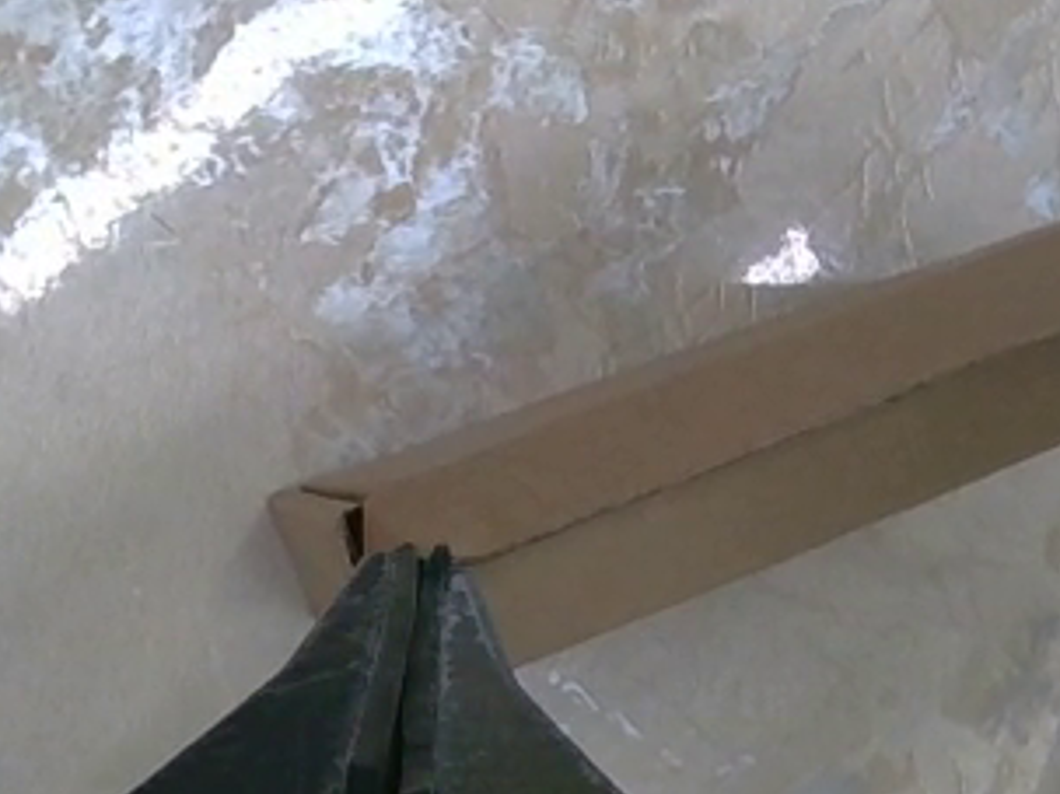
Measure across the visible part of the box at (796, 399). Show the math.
Physical size ~ 3.1 cm
Edge pixels: (769, 323), (844, 534)
Size in pixels = sqrt((844 - 769)**2 + (534 - 323)**2) = 224 px
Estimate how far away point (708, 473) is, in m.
0.171
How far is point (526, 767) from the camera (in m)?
0.089
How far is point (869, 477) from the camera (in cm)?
18.3
